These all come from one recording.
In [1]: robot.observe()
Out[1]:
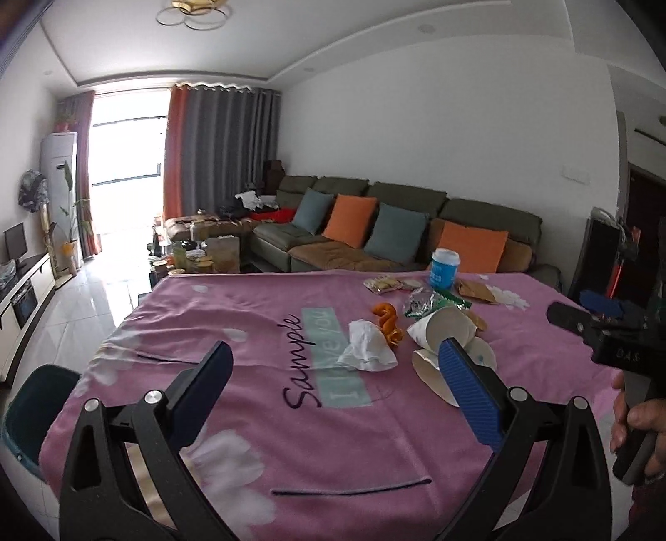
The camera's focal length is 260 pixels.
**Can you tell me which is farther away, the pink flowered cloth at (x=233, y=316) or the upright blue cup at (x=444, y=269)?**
The upright blue cup.

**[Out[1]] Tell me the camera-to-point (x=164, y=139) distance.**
About 258.2 centimetres.

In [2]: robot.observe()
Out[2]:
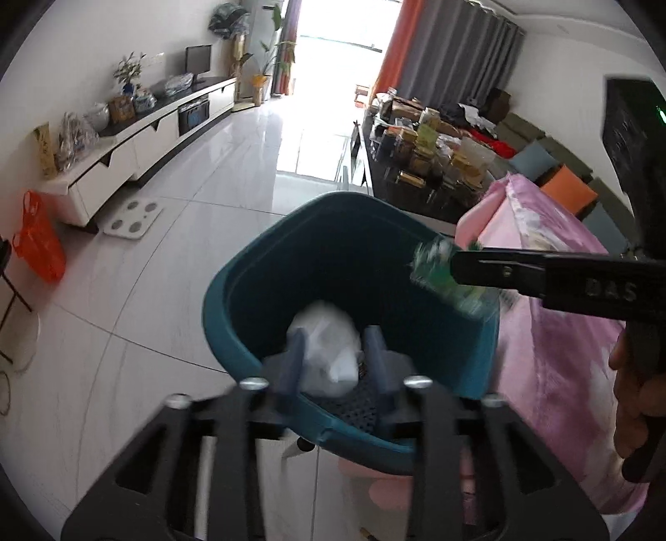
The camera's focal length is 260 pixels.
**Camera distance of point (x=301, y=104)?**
About 279.0 centimetres.

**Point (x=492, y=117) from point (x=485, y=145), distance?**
About 124.5 centimetres.

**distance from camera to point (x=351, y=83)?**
About 298.7 centimetres.

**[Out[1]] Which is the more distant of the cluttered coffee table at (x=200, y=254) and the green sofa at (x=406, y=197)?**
The green sofa.

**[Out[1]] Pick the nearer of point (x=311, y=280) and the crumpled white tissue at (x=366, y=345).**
The crumpled white tissue at (x=366, y=345).

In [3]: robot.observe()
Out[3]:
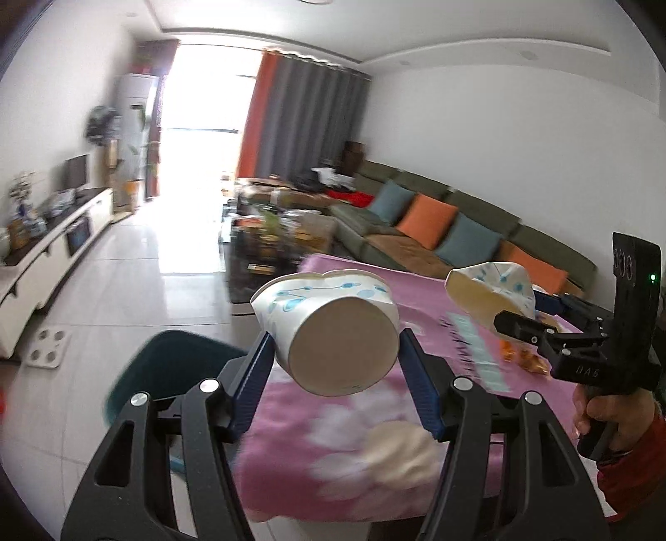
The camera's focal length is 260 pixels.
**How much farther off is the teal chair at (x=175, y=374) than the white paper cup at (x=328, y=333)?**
About 21.6 centimetres.

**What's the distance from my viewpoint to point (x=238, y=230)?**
About 115.8 centimetres.

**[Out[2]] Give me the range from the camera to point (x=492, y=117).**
About 243.2 centimetres.

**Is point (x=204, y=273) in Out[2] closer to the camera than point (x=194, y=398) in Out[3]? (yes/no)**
No.

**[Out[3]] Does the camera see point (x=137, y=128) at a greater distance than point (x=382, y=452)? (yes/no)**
Yes.

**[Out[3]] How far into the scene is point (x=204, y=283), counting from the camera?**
About 154.8 centimetres.

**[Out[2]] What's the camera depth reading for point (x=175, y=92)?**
About 129.3 centimetres.

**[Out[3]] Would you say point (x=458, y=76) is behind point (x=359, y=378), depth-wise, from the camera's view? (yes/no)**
Yes.

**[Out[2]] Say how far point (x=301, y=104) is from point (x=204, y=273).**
About 286.3 centimetres.

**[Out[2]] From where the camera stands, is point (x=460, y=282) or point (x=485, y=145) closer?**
Point (x=460, y=282).

